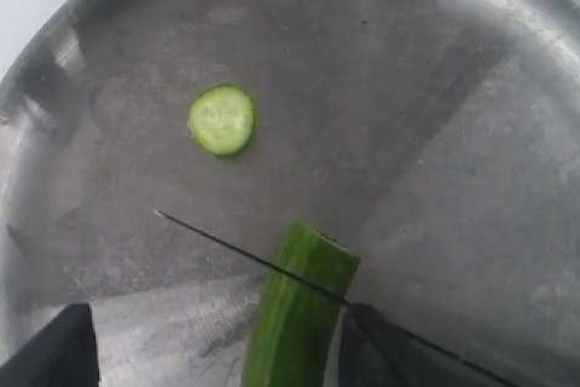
Which is more close to camera, the vegetable at (282, 379) or the plate at (419, 69)?
=> the vegetable
Could you tell me how far apart the vegetable at (282, 379) and the plate at (419, 69) really are?
=> 12.2 cm
Exceeds 1 cm in width: the round slice at (220, 121)? Yes or no?
=> yes
Where along the depth axis is the round slice at (220, 121), counting from the camera?
=> 20.8 cm
